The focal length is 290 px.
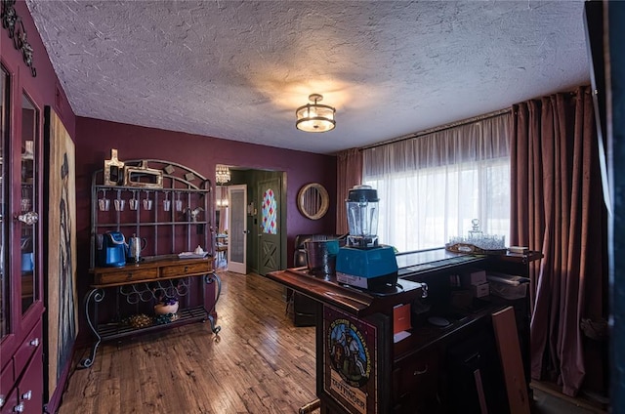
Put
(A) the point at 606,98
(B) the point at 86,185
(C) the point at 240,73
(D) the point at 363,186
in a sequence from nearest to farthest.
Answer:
1. (A) the point at 606,98
2. (D) the point at 363,186
3. (C) the point at 240,73
4. (B) the point at 86,185

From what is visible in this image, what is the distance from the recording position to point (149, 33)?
5.23ft

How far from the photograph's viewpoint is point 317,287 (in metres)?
1.40

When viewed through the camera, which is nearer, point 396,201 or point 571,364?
point 571,364

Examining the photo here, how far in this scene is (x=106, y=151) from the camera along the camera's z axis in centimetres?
313

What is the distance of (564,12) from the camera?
1.43 m

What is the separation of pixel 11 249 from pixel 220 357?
79.7 inches

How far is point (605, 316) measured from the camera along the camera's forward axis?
2270 mm

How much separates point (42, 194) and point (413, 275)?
7.37 ft

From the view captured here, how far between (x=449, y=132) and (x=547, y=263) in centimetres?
166

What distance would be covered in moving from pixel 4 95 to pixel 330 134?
2990mm

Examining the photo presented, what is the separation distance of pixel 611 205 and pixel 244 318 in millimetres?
3897

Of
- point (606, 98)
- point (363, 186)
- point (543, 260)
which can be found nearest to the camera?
point (606, 98)

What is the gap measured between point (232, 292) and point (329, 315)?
3585 mm

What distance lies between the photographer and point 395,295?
4.03ft

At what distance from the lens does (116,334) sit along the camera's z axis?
2.86m

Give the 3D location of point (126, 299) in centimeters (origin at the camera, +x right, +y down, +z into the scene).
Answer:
(-208, 103, 322)

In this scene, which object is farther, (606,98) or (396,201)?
(396,201)

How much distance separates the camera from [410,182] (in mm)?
3799

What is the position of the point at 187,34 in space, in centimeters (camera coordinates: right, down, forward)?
(-69, -96, 160)

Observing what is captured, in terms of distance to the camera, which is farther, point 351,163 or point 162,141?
point 351,163

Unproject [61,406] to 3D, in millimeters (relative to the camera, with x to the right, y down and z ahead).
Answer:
(-1824, 1448, 2086)

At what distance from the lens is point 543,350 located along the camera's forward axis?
2.50m
